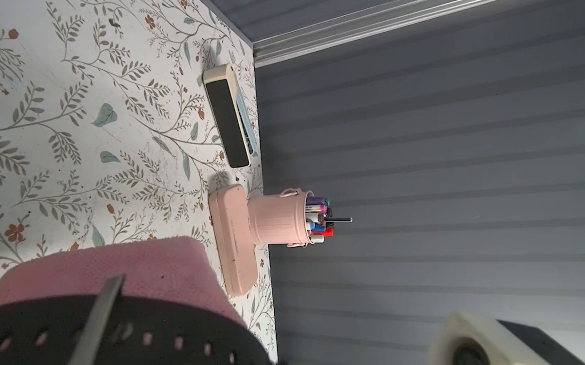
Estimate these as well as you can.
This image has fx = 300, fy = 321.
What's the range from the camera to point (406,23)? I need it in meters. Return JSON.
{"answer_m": 0.643}

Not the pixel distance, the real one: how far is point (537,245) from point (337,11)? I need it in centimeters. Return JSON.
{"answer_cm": 54.5}

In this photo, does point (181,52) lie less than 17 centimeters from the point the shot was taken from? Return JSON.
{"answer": false}

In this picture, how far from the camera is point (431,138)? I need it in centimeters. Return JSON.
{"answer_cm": 62.8}

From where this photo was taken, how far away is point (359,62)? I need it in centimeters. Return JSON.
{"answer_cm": 67.3}

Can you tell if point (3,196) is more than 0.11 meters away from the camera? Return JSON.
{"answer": true}

